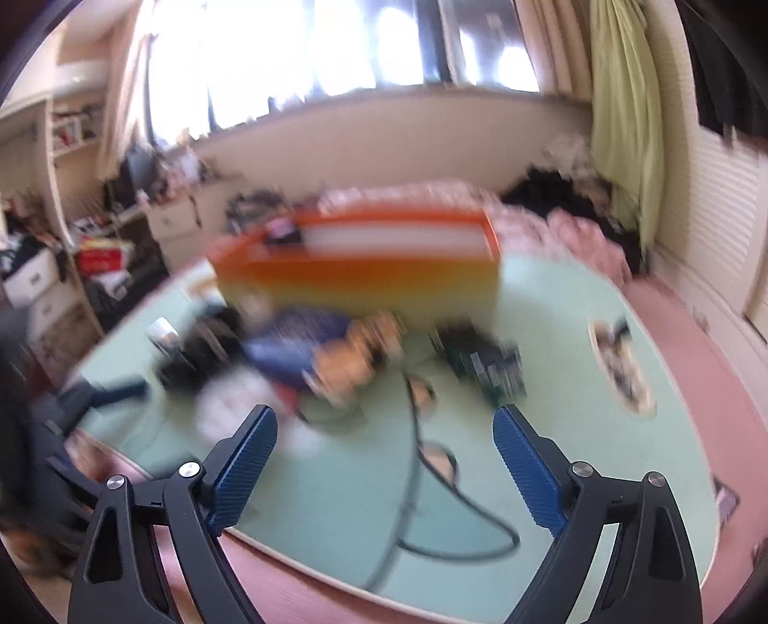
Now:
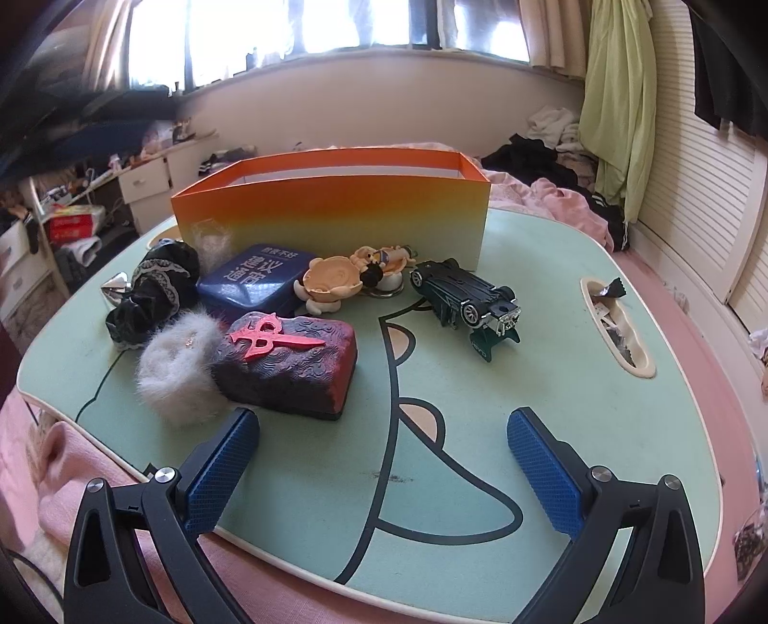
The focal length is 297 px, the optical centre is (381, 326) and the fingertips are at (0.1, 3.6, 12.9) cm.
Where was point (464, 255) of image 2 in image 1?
[479, 312]
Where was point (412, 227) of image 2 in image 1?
[431, 289]
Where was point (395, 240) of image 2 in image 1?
[416, 301]
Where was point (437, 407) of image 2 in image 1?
[452, 452]
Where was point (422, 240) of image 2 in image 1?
[441, 300]
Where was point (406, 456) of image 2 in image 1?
[425, 492]
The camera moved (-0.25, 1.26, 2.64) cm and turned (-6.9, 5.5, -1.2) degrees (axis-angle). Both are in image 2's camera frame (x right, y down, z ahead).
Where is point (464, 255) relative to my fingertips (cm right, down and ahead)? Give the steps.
In image 1: (479, 312)
Lens distortion: too large to triangulate
Estimated depth ≈ 21.7 cm
Right of the camera ≈ 6.4 cm
Down from the camera ≈ -5.4 cm
From the fingertips = (right, down, depth) − fingertips = (6.4, -5.4, 21.7) − (0.1, 3.6, 12.9) = (6.3, -9.0, 8.8) cm
Is that point where the fingertips would close? no
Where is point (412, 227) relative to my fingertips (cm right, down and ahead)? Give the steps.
In image 1: (431, 289)
Lens distortion: too large to triangulate
Estimated depth ≈ 20.5 cm
Right of the camera ≈ 2.2 cm
Down from the camera ≈ -7.1 cm
From the fingertips = (right, down, depth) − fingertips = (2.2, -7.1, 20.5) − (0.1, 3.6, 12.9) = (2.1, -10.7, 7.6) cm
Is that point where the fingertips would close? no
